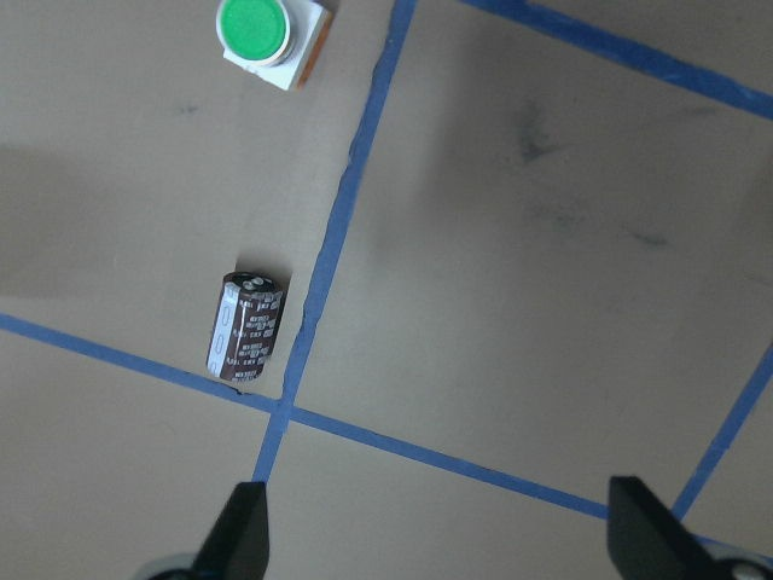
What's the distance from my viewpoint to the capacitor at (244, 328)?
The depth of the capacitor at (244, 328) is 27.5 cm.
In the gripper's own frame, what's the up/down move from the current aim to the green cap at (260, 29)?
For the arm to point straight at the green cap at (260, 29), its up/down shift in the gripper's own frame is 14.7 cm up.
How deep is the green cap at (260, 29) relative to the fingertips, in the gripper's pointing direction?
The gripper's remaining advance to be level with the green cap at (260, 29) is 5.5 cm.
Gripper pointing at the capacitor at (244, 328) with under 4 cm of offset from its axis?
No
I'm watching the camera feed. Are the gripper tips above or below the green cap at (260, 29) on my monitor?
In the image, the gripper tips are below the green cap at (260, 29).
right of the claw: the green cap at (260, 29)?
No
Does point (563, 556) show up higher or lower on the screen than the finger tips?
Point (563, 556) is lower in the frame.
